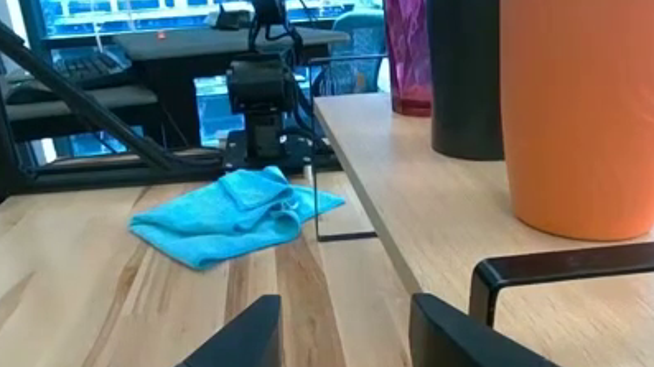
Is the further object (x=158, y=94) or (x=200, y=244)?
(x=158, y=94)

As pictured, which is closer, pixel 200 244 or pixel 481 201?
pixel 481 201

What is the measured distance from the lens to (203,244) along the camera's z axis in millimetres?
532

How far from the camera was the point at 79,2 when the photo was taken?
3.310 m

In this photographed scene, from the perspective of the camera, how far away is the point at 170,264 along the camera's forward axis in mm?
520

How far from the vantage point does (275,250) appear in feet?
1.770

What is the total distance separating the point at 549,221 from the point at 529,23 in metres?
0.076

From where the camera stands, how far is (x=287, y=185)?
0.650 metres

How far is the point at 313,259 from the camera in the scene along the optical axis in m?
0.521

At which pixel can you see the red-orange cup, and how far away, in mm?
(621,76), 176 mm

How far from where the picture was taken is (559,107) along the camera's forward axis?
0.191 metres

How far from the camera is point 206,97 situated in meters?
1.110

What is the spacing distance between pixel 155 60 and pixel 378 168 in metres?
0.881

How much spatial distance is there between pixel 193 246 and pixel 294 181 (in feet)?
0.715

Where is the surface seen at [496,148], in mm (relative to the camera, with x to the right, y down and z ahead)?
(94, -19, 305)

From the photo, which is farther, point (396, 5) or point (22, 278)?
point (22, 278)

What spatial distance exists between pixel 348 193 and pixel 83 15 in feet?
10.686

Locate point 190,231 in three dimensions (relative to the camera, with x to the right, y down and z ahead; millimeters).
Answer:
(-147, 52, 567)
